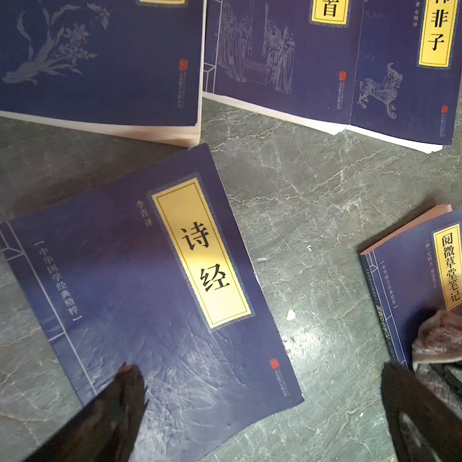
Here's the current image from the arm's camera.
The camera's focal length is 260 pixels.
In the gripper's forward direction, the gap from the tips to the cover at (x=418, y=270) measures 0.166 m.
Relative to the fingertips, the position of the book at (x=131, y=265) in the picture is higher.
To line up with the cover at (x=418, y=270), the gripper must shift right.
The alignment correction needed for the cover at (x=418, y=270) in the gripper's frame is 0.165 m right and 0.073 m down.
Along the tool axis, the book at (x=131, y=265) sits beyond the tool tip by 0.067 m.
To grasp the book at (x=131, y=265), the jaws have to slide left.
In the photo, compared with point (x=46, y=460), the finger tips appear higher.
